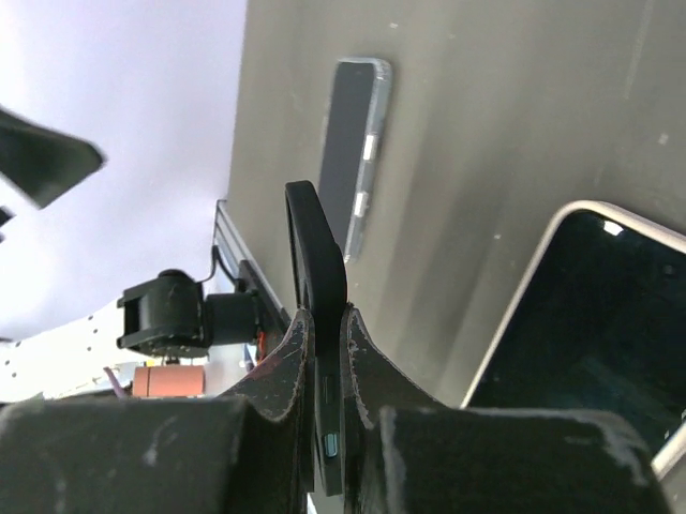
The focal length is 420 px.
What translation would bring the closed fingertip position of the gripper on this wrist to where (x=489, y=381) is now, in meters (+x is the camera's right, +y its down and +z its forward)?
(0.073, 0.037, 0.049)

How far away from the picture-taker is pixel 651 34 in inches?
5.73

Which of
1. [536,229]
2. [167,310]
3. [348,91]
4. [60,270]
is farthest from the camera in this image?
[60,270]

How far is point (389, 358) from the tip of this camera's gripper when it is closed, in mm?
153

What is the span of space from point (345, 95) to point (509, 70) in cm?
14.4

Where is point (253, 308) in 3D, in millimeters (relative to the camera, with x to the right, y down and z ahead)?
(-107, 58, 505)

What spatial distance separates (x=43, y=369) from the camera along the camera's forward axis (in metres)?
0.46

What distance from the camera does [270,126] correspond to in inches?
19.91

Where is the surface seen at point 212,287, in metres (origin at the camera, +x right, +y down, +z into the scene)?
(-0.243, 0.050, 0.782)

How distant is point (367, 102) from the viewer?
0.29 m

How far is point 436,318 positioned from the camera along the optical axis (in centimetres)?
24.7

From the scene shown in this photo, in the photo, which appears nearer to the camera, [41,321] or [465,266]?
[465,266]

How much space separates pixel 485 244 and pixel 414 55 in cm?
13.2

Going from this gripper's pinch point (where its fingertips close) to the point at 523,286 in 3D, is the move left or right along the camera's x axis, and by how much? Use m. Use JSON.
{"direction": "right", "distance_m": 0.081}

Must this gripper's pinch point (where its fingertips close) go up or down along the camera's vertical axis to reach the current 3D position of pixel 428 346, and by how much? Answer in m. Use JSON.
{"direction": "down", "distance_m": 0.032}

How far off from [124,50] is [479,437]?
717 millimetres

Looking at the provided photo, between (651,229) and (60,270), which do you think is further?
(60,270)

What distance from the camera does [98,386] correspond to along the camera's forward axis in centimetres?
47.1

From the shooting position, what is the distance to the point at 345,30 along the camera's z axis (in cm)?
33.8

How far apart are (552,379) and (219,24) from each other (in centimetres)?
66.3

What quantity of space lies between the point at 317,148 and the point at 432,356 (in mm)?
226

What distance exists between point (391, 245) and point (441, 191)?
58mm

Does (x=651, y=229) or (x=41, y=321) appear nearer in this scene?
(x=651, y=229)

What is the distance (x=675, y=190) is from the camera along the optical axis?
13.9 cm

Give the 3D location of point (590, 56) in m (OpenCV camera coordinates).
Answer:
(0.098, -0.081, 0.164)

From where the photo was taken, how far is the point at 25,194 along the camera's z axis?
25.4cm

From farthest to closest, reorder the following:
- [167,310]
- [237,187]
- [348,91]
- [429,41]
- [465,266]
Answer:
1. [237,187]
2. [167,310]
3. [348,91]
4. [429,41]
5. [465,266]
